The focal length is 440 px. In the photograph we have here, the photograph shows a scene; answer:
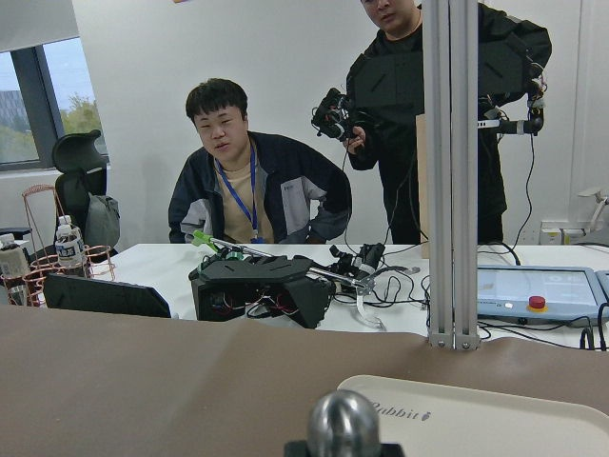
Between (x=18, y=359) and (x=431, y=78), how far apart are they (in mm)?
791

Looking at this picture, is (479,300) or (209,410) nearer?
(209,410)

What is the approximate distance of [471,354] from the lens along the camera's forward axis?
613 mm

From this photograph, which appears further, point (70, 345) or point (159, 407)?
point (70, 345)

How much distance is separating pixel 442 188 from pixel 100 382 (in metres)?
0.56

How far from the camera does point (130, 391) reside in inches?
24.67

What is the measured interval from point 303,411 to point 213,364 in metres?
0.18

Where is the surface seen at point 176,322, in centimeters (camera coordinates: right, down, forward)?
(-24.0, 17.7, 81.7)

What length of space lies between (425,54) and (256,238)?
3.973 feet

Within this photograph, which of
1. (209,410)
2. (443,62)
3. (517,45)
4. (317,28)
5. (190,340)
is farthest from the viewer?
(317,28)

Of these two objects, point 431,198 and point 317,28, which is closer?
point 431,198

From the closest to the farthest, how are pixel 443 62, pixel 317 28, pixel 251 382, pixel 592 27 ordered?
pixel 443 62 → pixel 251 382 → pixel 592 27 → pixel 317 28

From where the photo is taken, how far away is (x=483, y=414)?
1.655ft

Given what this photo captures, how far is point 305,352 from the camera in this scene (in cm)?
67.2

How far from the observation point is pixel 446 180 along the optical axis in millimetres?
564

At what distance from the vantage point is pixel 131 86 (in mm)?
2836

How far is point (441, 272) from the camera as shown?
1.980 feet

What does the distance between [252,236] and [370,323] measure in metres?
0.82

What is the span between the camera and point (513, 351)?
0.61m

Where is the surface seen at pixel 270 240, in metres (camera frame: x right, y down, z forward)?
(-0.133, 0.051, 1.678)

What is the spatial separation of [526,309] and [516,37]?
2.058 feet

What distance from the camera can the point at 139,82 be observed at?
2.81 m

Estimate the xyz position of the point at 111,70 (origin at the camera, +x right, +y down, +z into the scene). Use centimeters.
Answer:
(-125.2, -100.9, 283.8)
